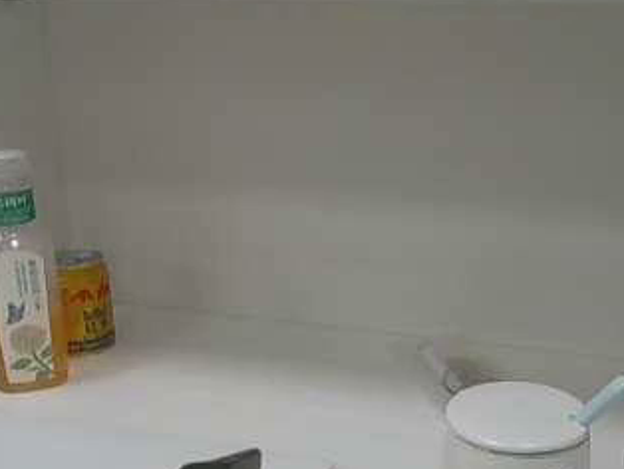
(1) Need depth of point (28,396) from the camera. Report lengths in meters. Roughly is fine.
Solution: From the viewpoint of this photo, point (28,396) is 0.69 m away.
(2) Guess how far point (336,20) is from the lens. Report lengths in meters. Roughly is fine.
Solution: In camera coordinates, point (336,20) has a depth of 0.74 m.
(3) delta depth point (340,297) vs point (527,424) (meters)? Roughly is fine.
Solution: The camera's distance to point (340,297) is greater than its distance to point (527,424) by 0.39 m.
